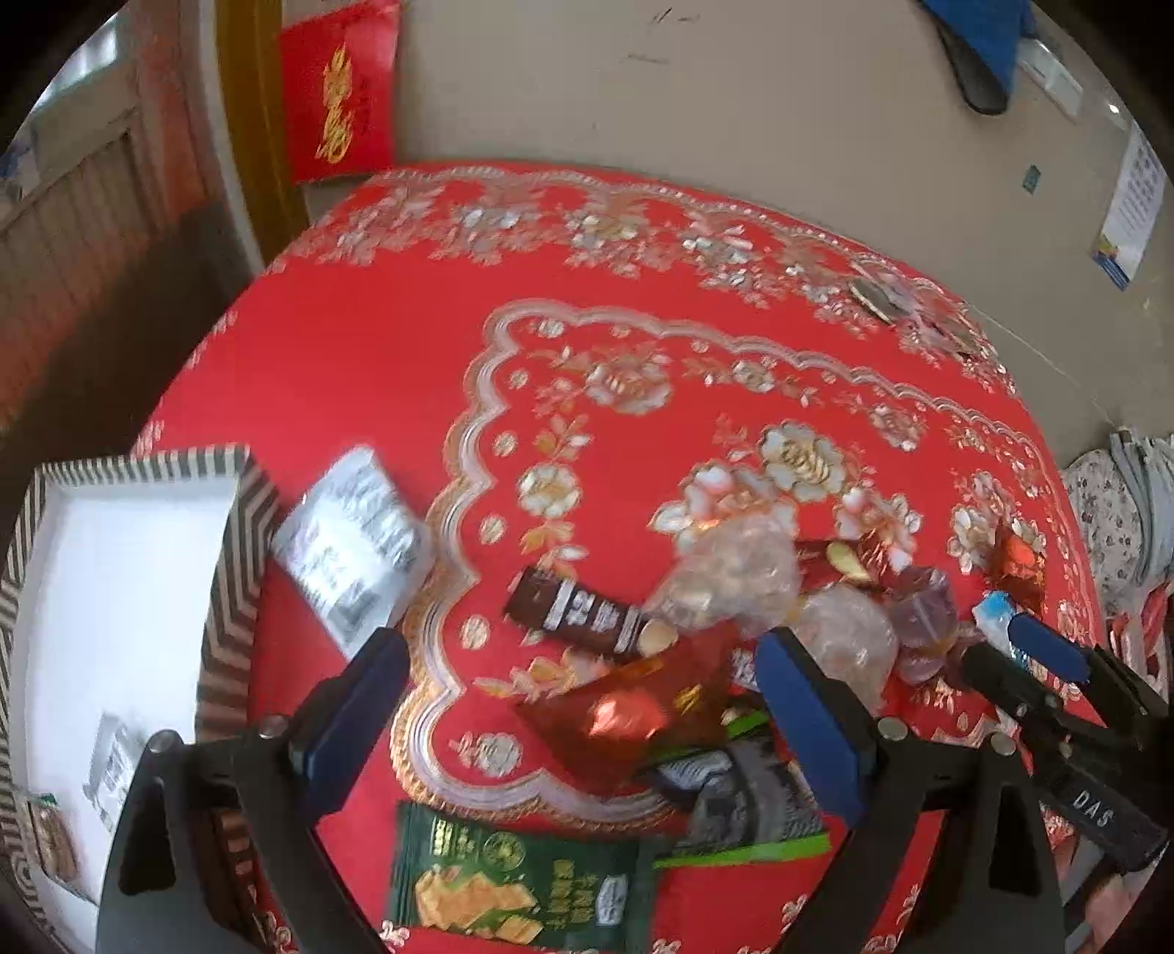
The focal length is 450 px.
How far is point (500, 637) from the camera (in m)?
0.165
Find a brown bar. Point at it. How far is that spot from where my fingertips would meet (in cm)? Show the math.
Where the fingertips would meet: pixel (579, 622), depth ~ 13.1 cm
Brown bar: pixel (580, 613), depth ~ 16.3 cm
Ahead = object depth - fingertip depth = 16.3 - 13.1 = 3.2 cm
Right of the fingertips ~ 0.0 cm
Down from the fingertips ~ 0.5 cm
Total distance = sqrt(ahead**2 + right**2 + down**2) = sqrt(3.2**2 + 0.0**2 + 0.5**2) = 3.2 cm
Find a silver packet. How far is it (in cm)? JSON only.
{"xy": [353, 544], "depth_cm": 15.4}
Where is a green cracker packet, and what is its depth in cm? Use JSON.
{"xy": [514, 874], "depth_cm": 11.2}
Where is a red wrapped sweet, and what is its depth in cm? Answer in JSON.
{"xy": [624, 720], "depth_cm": 11.9}
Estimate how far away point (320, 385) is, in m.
0.216
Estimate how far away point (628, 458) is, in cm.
21.3
